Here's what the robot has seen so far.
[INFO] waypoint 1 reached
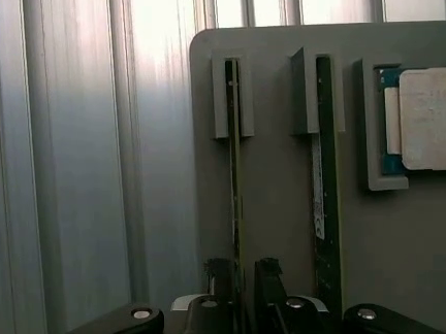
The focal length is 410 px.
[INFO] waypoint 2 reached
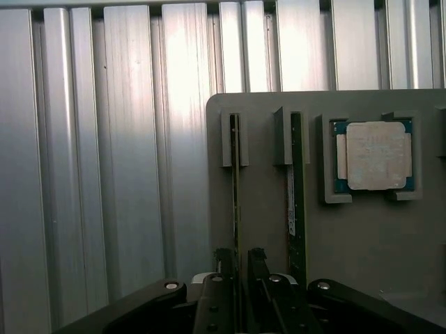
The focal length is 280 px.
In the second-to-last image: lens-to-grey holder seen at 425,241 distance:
7 inches
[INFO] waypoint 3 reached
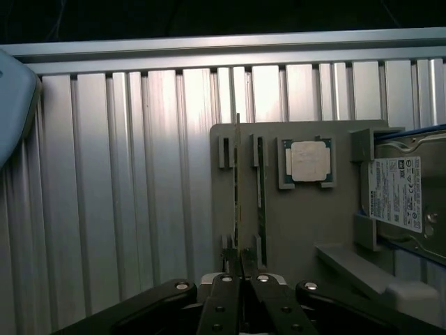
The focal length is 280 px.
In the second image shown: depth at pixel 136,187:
7 inches
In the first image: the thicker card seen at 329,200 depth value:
6 inches
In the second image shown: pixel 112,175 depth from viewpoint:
7 inches
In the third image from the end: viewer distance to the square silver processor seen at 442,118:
7 inches
